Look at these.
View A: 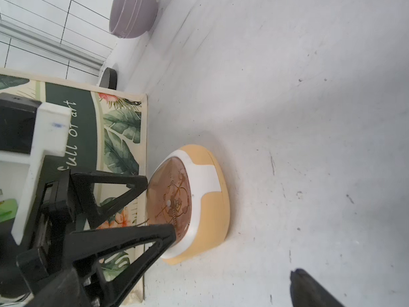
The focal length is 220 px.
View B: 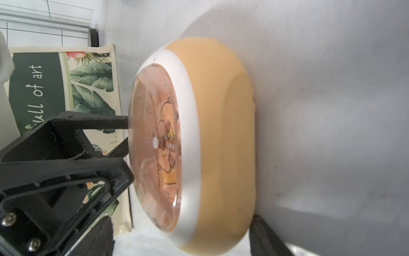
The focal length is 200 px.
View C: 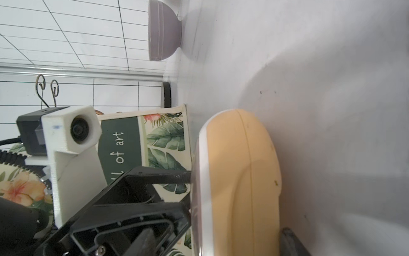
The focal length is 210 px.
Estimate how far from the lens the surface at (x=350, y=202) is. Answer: 8.7 cm
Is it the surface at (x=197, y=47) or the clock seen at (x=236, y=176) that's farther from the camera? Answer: the surface at (x=197, y=47)
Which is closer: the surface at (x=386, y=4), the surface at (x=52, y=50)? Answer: the surface at (x=386, y=4)
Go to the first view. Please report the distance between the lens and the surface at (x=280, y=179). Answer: 16.6 cm
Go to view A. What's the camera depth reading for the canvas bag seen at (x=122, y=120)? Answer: 34.0 cm
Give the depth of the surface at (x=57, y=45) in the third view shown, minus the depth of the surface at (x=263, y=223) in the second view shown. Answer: 57.8 cm
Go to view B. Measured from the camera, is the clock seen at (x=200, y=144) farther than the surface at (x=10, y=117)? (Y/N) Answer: N
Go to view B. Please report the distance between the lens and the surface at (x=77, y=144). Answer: 17.0 cm
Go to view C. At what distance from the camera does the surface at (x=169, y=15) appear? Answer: 41.5 cm
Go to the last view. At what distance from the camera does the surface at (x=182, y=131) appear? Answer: 40.7 cm
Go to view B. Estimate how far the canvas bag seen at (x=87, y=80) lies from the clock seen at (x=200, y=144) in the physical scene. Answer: 30.8 cm
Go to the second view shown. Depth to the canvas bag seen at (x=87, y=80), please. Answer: 30.9 cm
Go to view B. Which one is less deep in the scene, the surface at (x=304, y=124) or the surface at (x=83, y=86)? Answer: the surface at (x=304, y=124)
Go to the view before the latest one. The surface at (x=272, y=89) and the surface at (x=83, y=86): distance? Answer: 31.2 cm
